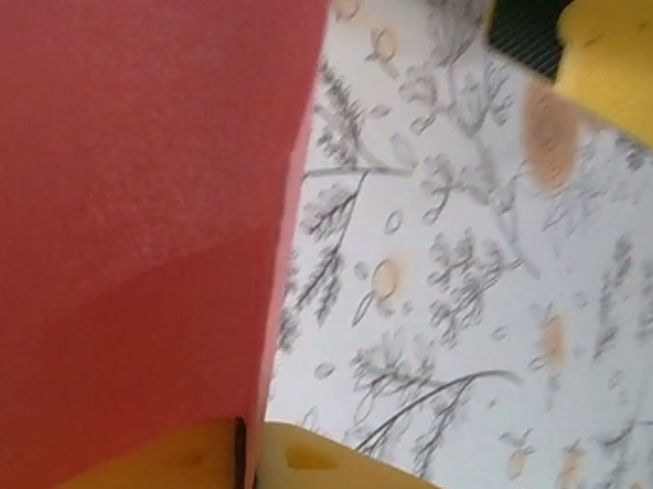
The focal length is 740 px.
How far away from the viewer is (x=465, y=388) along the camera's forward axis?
0.21 meters

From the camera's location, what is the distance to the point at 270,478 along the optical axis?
0.07 meters

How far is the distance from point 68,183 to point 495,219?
0.14 meters

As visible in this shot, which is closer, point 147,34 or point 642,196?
point 147,34

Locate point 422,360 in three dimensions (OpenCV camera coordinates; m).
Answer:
(0.023, 0.029, 0.190)

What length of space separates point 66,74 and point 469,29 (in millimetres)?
126

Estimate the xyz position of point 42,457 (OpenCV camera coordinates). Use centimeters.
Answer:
(-4.3, 3.2, 10.8)

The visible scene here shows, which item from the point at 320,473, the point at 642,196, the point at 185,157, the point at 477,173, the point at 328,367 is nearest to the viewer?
the point at 320,473

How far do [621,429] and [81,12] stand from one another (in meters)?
0.26

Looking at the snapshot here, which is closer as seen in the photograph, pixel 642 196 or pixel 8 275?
pixel 8 275

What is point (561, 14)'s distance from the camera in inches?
5.34

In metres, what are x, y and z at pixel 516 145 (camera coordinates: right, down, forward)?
(0.055, -0.029, 0.223)

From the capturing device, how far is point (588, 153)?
0.26 metres

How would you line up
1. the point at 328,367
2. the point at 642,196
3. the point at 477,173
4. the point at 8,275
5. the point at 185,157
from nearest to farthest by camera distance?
the point at 8,275
the point at 185,157
the point at 328,367
the point at 477,173
the point at 642,196

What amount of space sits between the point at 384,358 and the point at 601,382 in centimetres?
13.4

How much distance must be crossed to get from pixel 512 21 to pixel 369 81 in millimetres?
40

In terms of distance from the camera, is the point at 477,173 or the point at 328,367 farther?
the point at 477,173

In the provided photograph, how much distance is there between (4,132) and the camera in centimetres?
10.1

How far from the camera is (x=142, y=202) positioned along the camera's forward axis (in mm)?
118

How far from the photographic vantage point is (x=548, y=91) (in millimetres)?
239

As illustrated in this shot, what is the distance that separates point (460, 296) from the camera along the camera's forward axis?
20.2 centimetres

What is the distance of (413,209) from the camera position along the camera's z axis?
0.18 m
